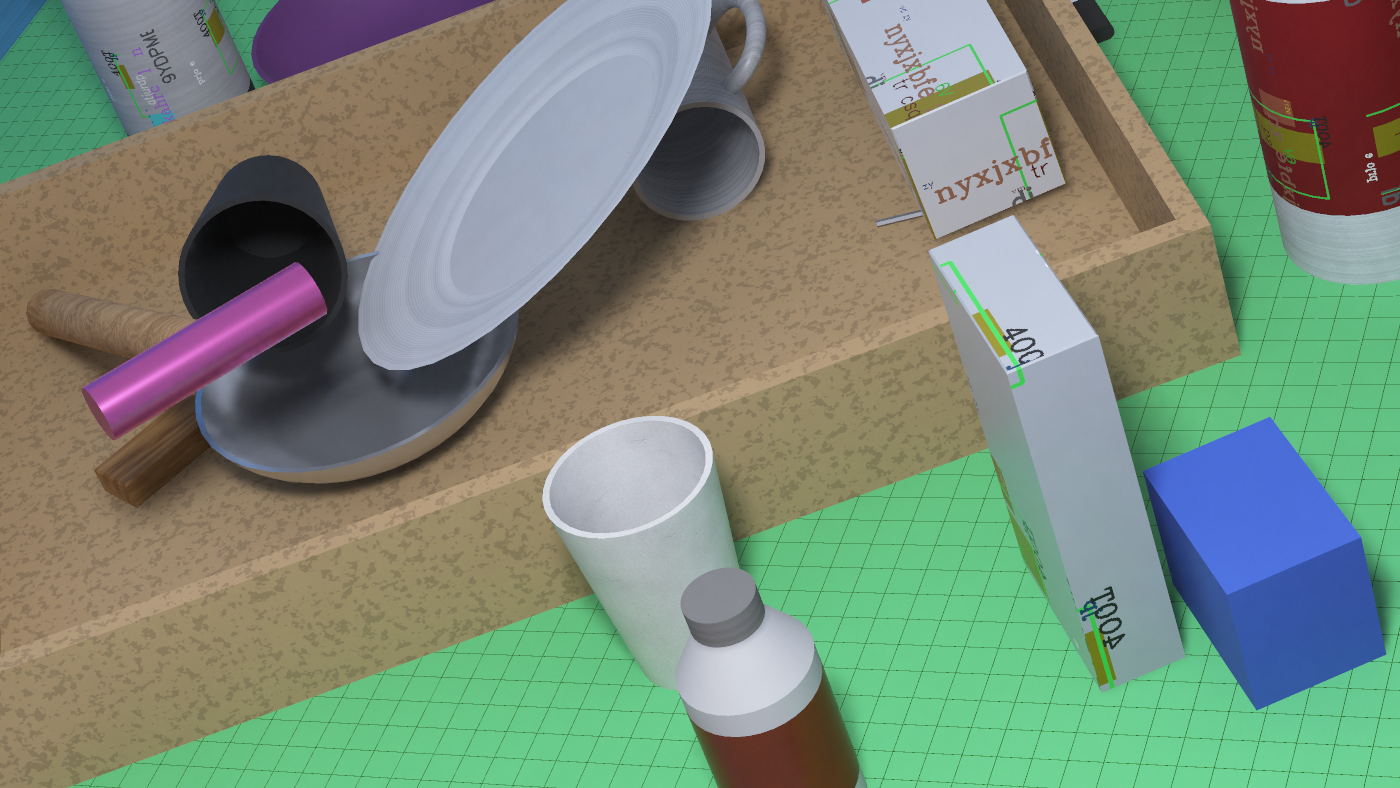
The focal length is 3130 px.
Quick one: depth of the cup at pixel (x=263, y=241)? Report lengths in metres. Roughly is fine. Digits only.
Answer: 1.6
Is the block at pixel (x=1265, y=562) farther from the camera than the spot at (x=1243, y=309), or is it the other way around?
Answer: spot at (x=1243, y=309)
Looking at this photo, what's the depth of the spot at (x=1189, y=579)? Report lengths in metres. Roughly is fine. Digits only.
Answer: 1.3
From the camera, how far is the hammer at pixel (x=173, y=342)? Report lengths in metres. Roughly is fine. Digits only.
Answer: 1.4
